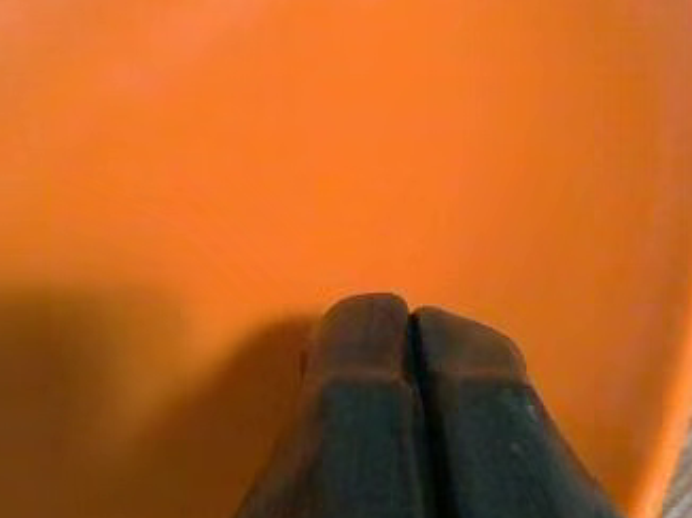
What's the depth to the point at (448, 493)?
I'd estimate 6.5 centimetres.
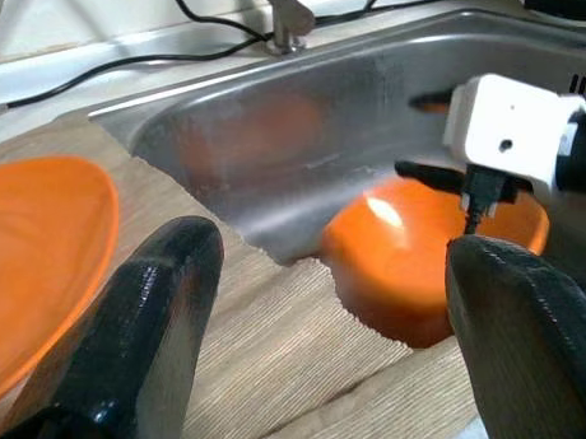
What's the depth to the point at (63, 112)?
I'd estimate 46.6 centimetres.
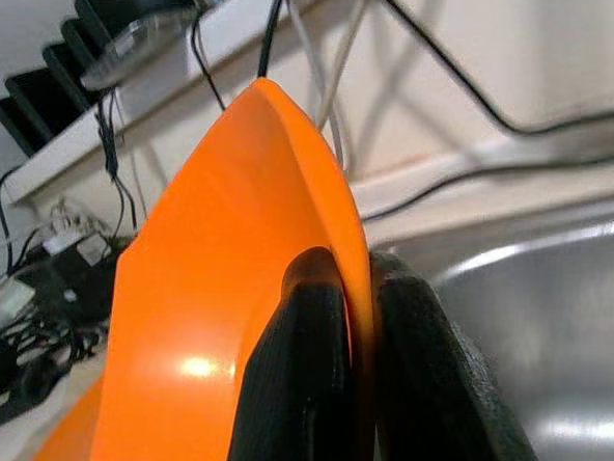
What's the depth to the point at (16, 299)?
I'd estimate 59.3 centimetres.
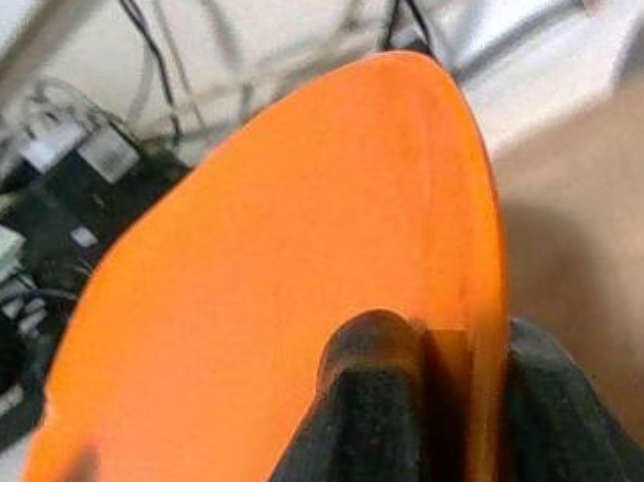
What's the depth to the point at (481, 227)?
I'd estimate 8.4 centimetres.
